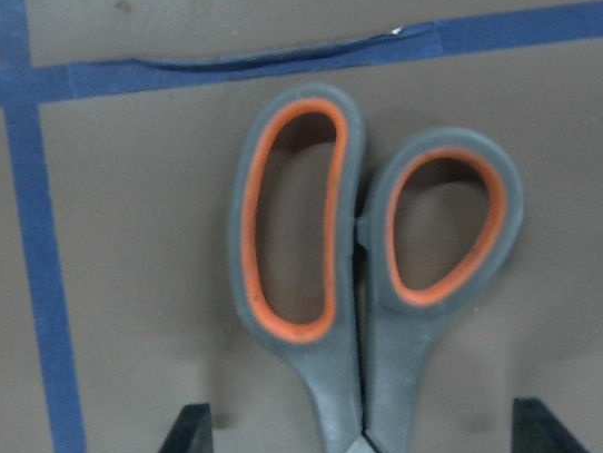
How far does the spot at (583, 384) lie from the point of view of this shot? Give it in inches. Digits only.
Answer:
5.8
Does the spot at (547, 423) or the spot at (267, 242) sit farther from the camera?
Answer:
spot at (267, 242)
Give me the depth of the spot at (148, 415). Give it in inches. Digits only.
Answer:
6.0
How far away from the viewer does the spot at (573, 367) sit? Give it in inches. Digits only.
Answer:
5.8
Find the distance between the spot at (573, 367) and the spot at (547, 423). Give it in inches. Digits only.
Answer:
1.1
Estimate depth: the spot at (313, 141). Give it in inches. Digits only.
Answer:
5.7
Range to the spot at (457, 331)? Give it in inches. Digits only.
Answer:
5.8
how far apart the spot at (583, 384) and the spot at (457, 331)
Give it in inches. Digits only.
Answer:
1.6
